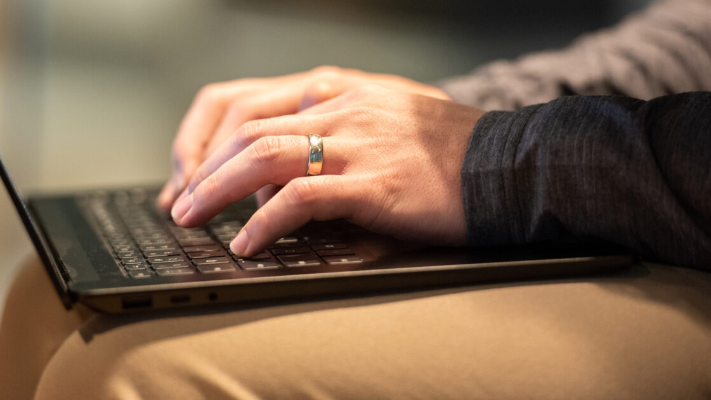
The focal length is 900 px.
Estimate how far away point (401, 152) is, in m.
0.406
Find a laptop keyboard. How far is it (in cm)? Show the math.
Pixel: (203, 244)
Opposite edges: (88, 217), (360, 258)
Span in the image = √((360 - 88)² + (258 - 217)²) = 275 px
Actual span ≈ 12.5 cm
Distance = focal length × actual span / span in the image = 900 × 12.5 / 275 = 40.9 cm
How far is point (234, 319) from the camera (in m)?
0.344
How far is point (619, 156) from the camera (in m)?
0.369
